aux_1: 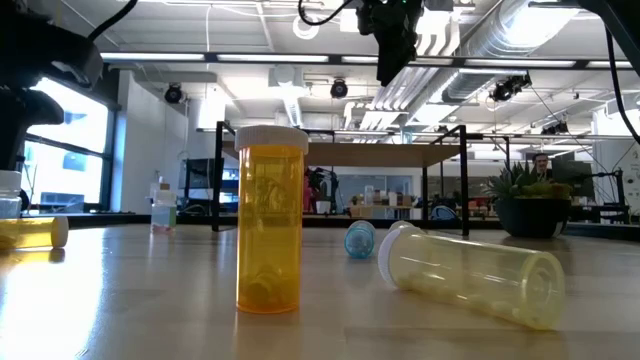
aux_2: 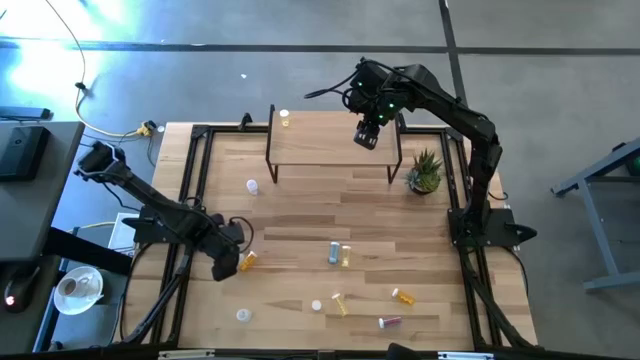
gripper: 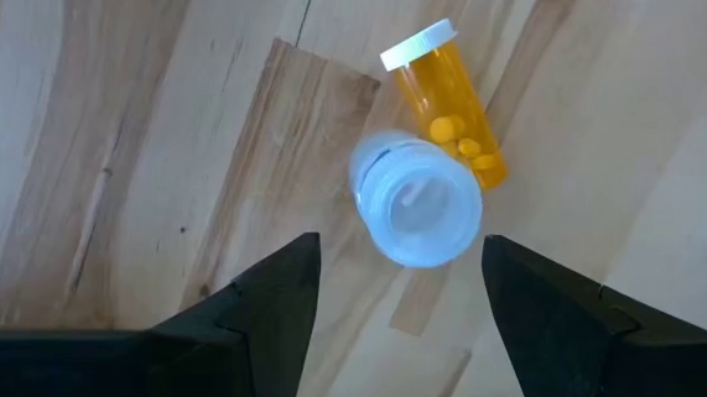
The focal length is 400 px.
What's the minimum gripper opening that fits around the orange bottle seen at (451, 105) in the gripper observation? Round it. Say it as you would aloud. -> one inch
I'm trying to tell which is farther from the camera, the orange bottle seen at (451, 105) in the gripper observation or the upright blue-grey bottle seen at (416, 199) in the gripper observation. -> the orange bottle
